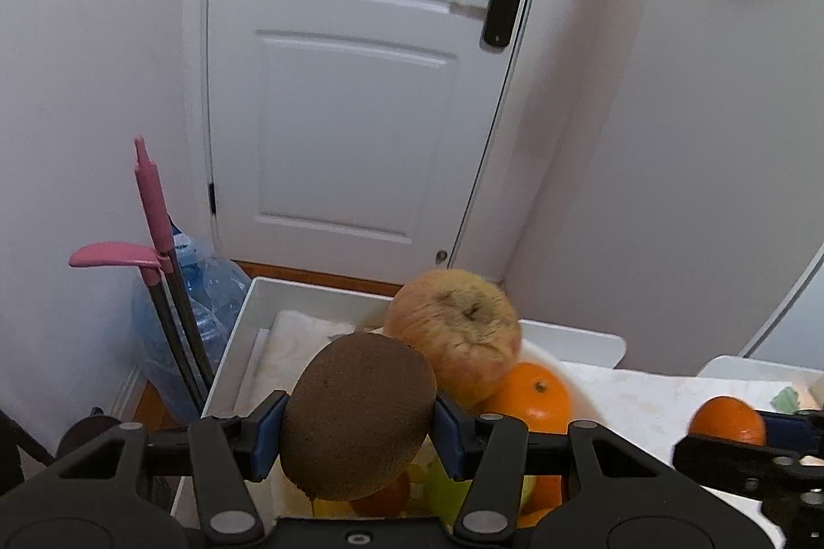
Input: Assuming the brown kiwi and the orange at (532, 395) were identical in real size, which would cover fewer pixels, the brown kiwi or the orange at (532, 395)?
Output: the orange
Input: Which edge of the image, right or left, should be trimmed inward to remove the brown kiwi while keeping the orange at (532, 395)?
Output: left
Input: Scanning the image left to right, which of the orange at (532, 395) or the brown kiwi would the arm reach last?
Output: the orange
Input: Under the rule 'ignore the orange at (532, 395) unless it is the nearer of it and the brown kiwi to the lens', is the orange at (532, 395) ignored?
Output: yes
